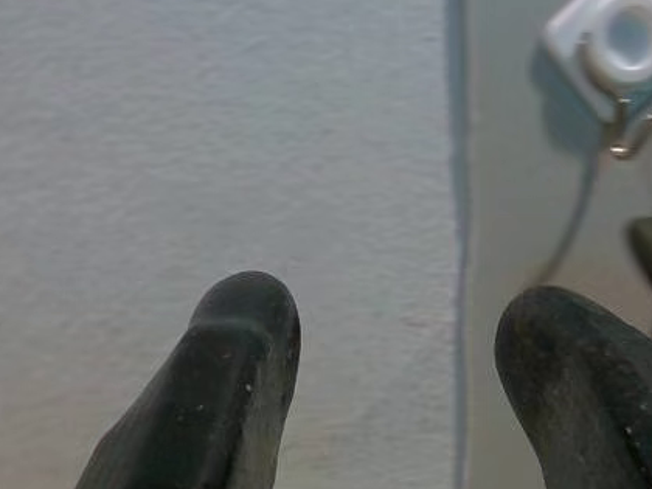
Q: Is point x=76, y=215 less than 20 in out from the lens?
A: yes
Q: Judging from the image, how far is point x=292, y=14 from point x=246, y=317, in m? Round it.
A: Roughly 0.14 m in a straight line.
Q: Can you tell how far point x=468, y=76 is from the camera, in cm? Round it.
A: Roughly 21 cm from the viewpoint.
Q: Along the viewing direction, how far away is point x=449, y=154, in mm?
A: The depth is 214 mm.
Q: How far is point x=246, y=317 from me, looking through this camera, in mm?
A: I'd say 83 mm.
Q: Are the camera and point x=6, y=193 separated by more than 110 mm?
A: yes
